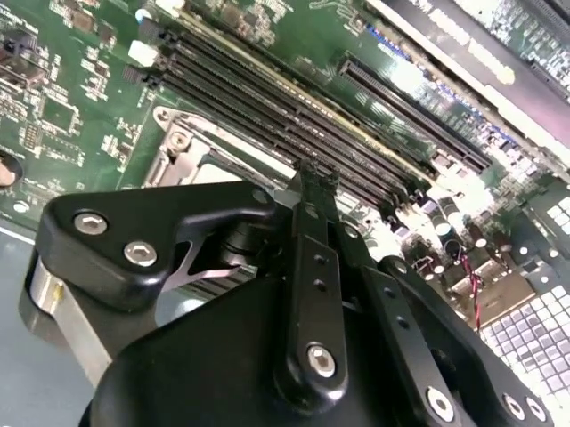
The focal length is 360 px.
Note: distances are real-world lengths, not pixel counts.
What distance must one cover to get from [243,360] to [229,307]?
1.3 centimetres

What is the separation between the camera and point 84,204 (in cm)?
7.6

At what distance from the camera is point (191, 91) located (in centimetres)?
16.0

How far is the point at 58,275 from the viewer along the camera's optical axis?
0.07 meters

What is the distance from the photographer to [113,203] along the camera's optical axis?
8.1 cm

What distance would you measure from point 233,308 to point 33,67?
0.16 m

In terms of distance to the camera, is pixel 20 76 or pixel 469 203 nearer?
pixel 20 76

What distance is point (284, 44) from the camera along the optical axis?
15.1cm

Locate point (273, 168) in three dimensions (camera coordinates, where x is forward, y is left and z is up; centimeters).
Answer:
(18.5, 0.5, 2.3)

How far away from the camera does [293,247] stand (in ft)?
0.31

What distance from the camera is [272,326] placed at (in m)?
0.07

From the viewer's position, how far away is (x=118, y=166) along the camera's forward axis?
191mm

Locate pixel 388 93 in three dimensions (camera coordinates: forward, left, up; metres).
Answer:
(0.152, -0.045, 0.051)

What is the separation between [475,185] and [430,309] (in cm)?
11.5

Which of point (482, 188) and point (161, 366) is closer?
point (161, 366)

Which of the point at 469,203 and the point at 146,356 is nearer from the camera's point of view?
the point at 146,356

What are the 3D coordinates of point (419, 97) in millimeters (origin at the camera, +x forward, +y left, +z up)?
(162, -63, 53)

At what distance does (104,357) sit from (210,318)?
0.064 ft

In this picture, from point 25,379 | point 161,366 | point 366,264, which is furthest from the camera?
point 25,379

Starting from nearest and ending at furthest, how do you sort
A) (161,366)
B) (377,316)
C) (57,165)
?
(161,366)
(377,316)
(57,165)

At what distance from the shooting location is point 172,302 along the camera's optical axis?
24.4cm

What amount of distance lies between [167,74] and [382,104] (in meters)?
0.10

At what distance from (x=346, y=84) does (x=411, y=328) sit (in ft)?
0.38
